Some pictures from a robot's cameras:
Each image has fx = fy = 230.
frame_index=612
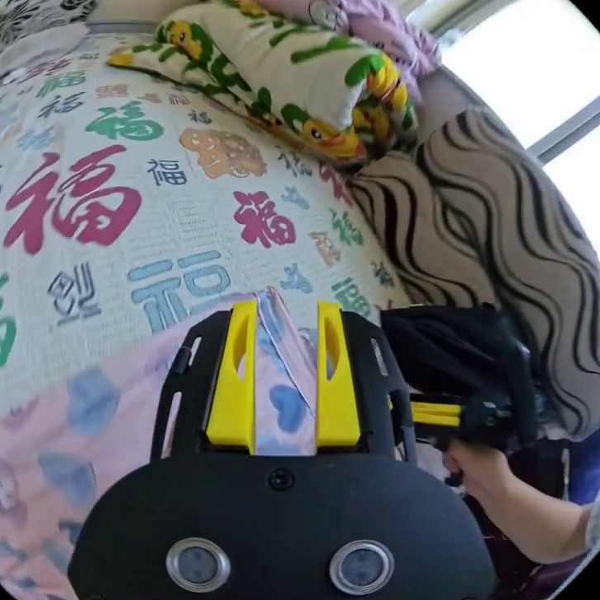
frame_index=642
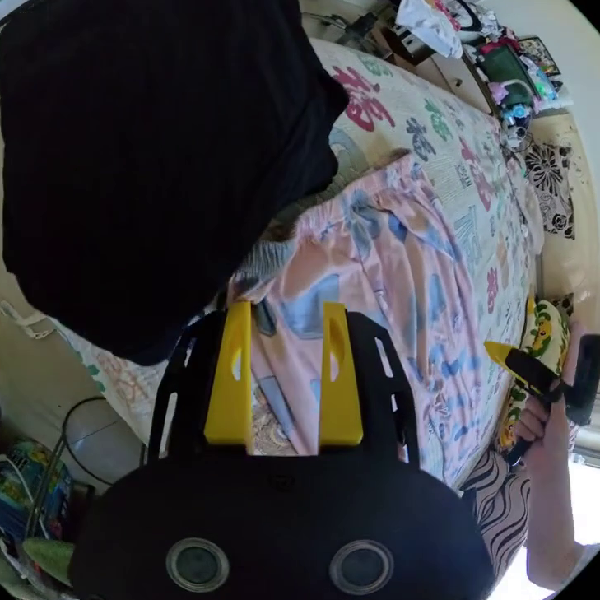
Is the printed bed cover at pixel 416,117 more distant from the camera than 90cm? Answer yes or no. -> No
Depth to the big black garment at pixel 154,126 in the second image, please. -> 8.4cm
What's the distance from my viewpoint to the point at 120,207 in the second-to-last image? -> 26.8cm
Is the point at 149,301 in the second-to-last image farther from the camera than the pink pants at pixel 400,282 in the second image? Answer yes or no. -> No
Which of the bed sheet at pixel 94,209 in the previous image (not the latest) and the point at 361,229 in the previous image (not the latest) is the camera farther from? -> The point at 361,229 in the previous image (not the latest)
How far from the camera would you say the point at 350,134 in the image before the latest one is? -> 59.3cm
